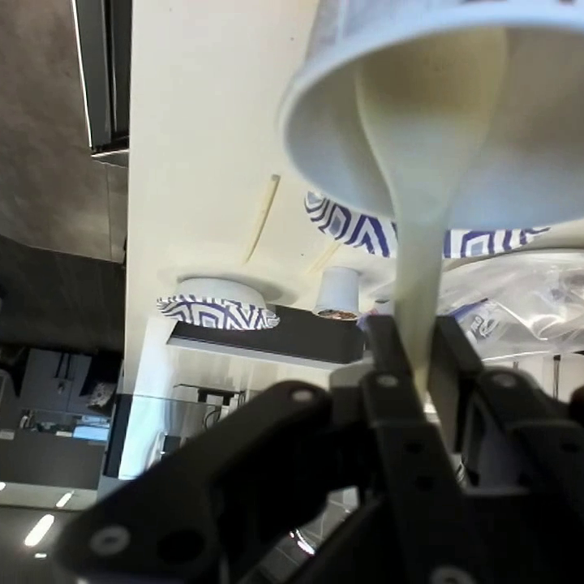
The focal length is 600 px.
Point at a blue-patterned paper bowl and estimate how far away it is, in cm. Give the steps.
Pixel: (214, 302)
Opposite edges: (163, 297), (270, 310)
Size in pixels = √((270 - 163)² + (310 - 297)²) = 108 px
Physical size ≈ 12.3 cm
Distance from the camera = focal length × physical size / size in pixels = 600 × 12.3 / 108 = 68.3 cm
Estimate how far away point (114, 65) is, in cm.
42.2
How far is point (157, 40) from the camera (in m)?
0.29
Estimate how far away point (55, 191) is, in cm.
301.7
